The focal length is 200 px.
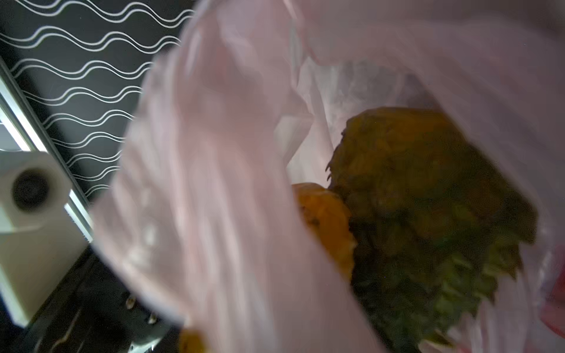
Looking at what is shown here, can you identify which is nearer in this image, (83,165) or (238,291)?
(238,291)

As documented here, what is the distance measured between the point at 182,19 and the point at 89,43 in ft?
0.482

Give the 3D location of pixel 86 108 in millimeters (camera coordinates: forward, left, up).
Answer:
(356, 337, 109)

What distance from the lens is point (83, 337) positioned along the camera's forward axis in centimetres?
11.8

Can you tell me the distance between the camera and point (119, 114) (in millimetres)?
384

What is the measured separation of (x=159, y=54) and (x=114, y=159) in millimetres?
233

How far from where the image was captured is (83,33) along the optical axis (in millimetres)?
301

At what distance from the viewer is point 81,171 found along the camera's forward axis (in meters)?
0.412

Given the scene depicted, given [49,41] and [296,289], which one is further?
[49,41]

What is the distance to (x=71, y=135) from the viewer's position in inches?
14.51

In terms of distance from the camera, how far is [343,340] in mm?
59

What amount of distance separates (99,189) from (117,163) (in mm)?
80

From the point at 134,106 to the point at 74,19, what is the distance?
5.25 inches

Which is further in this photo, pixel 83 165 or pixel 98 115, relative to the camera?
pixel 83 165

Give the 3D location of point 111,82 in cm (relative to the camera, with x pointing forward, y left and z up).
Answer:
(35.1, 28.8, 15.0)

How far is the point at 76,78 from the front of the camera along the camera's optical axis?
32.6cm

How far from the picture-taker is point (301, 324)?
0.049 meters
